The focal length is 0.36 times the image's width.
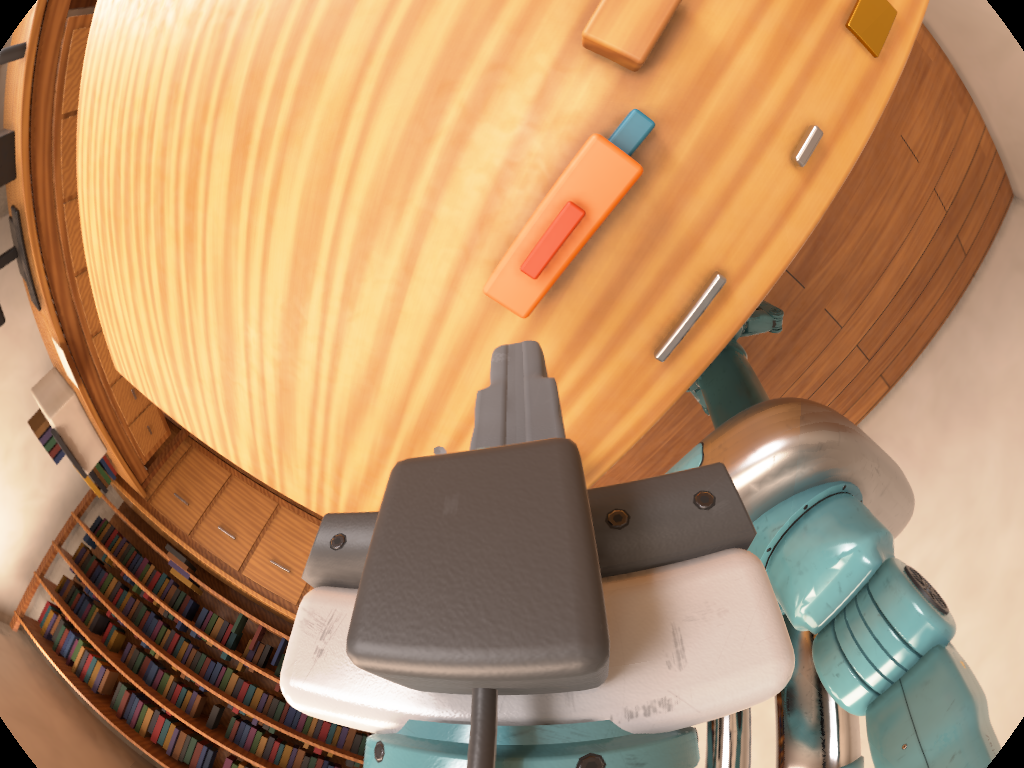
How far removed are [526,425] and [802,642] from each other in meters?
0.59

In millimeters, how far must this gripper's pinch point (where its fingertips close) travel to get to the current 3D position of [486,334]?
271

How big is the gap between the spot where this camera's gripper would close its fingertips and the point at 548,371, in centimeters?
28.3

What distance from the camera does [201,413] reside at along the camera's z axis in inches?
26.79

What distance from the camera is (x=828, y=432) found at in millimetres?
254

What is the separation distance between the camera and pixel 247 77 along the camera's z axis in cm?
24.9

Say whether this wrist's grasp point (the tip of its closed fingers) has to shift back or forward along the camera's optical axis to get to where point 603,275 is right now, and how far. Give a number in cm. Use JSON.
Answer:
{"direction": "forward", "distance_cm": 19.7}

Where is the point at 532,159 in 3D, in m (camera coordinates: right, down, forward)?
(0.019, -0.208, 0.298)

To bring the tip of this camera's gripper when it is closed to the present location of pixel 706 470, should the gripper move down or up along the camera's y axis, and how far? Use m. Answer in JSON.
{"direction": "down", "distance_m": 0.024}

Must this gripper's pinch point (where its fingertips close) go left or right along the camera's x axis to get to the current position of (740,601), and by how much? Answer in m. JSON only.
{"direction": "right", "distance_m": 0.032}

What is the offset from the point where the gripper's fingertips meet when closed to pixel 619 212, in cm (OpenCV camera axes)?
(9.8, -15.7, 15.6)

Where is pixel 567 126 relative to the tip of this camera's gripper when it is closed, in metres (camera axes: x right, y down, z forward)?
(0.046, -0.226, 0.115)

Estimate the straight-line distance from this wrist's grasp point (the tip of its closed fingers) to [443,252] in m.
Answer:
0.26

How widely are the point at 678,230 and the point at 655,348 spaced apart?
0.447 feet

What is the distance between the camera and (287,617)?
2016 millimetres

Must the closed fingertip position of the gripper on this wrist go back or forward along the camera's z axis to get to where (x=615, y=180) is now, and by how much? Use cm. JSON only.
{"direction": "forward", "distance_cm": 9.7}

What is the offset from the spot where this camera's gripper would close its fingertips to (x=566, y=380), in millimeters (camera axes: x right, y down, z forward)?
(62, 2, 283)

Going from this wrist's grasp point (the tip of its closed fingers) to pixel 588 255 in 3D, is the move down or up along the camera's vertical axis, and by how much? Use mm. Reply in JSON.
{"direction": "up", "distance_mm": 122}

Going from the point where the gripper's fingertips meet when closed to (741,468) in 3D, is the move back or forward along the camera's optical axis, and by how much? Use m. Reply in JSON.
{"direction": "forward", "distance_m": 0.132}

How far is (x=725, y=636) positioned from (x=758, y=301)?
1.306ft
